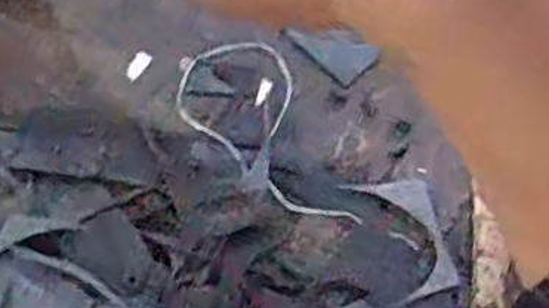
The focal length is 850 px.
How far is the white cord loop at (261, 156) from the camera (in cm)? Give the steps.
Edge pixels: (224, 43), (308, 216)
Physical size ≈ 14.8 cm
Size in the image = √((308 − 224)² + (216 − 43)²) = 192 px
Distance from the camera = focal length × physical size / size in the image = 850 × 14.8 / 192 = 65.5 cm
